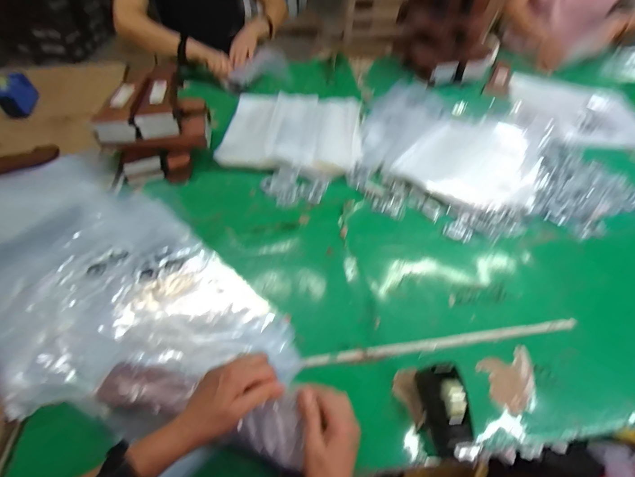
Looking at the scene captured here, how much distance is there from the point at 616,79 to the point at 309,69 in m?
1.124

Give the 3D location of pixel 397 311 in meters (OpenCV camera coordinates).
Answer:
(0.145, 0.132, 0.555)

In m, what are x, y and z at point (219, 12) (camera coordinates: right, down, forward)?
(-0.335, -0.769, 1.040)

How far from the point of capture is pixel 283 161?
71.7 cm

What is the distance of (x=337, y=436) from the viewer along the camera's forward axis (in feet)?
1.210

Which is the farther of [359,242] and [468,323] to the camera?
[359,242]

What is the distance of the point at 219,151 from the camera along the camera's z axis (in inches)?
29.67

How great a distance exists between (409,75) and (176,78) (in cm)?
71.3

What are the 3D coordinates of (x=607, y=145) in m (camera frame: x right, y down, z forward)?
(0.770, -0.247, 0.810)

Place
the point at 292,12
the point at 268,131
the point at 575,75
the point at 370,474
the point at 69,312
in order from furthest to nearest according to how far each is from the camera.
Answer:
the point at 292,12, the point at 575,75, the point at 268,131, the point at 69,312, the point at 370,474

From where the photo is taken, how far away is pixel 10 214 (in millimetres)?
628

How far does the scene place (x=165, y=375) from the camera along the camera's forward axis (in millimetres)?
427

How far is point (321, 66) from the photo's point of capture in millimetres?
1012

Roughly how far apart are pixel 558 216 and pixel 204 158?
0.815 meters

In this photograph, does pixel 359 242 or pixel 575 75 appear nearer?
pixel 359 242

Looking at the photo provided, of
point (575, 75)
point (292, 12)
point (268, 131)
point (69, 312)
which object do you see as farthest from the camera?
point (292, 12)

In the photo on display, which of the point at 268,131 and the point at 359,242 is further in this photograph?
the point at 268,131

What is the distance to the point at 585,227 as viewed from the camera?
646 mm

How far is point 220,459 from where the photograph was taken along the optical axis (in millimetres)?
417

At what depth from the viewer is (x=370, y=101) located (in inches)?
35.80

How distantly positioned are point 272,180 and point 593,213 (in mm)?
705

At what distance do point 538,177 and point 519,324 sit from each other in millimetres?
366

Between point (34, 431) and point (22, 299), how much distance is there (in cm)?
23.2
